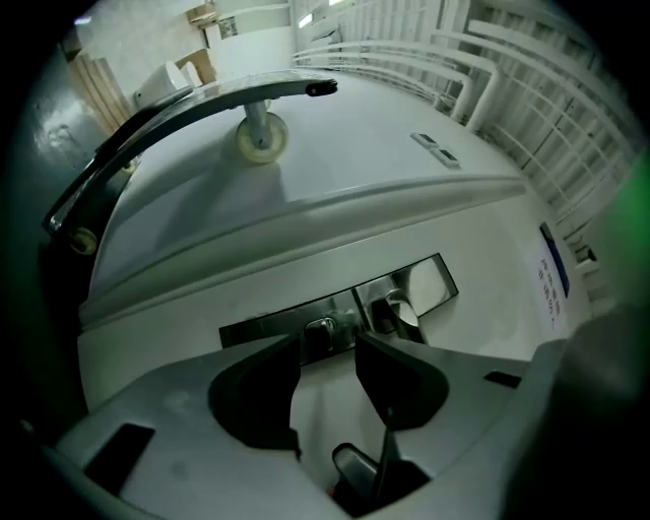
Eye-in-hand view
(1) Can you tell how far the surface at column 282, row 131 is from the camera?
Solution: 11.1 in
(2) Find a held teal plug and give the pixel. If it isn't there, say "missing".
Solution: missing
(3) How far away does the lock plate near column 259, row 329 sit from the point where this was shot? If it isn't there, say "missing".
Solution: 6.3 in
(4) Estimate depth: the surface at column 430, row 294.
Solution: 7.0 in
